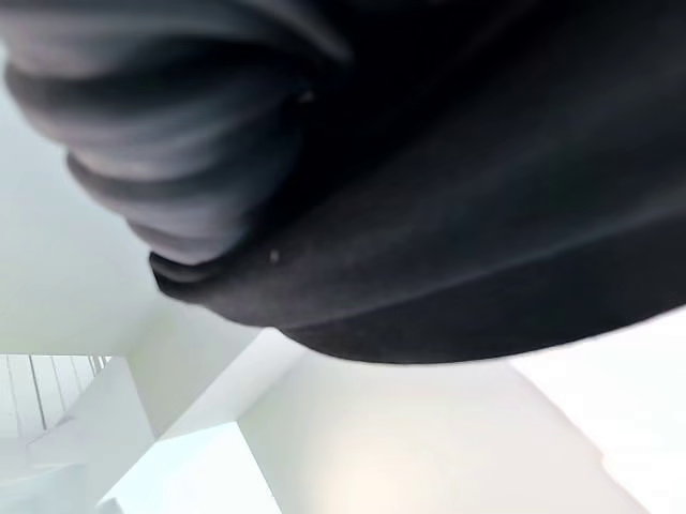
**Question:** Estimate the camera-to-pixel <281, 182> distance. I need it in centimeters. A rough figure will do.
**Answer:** 7

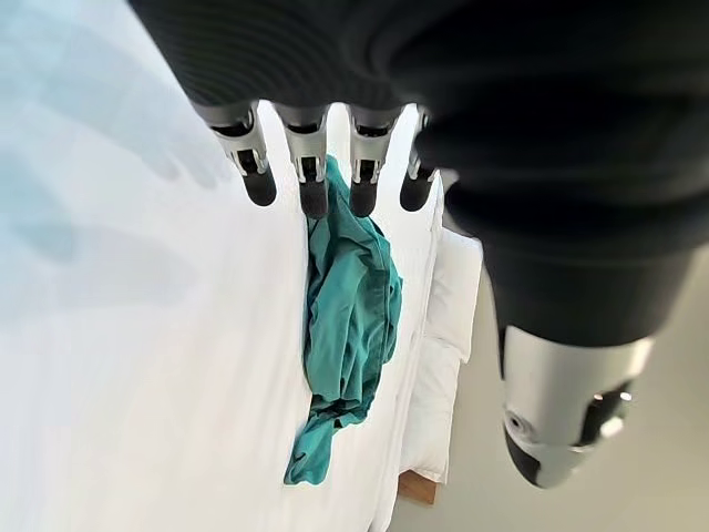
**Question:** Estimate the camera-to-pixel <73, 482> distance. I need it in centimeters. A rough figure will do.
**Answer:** 19

